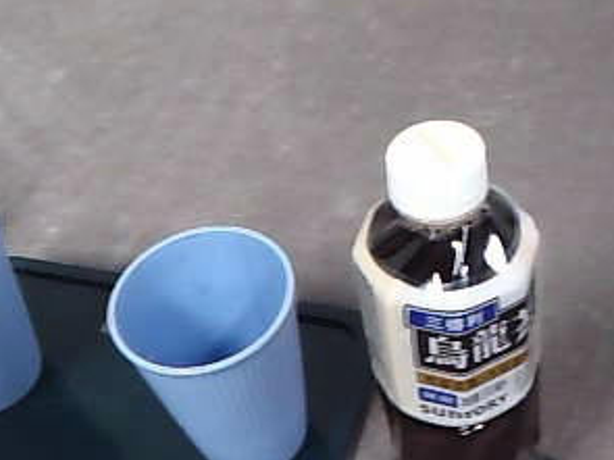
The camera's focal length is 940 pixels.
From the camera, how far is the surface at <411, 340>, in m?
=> About 0.32 metres from the camera.
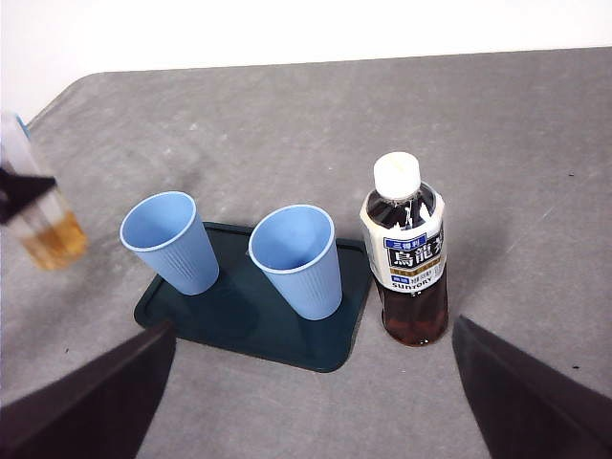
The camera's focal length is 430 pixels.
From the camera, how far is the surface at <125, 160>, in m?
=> About 0.73 metres from the camera.
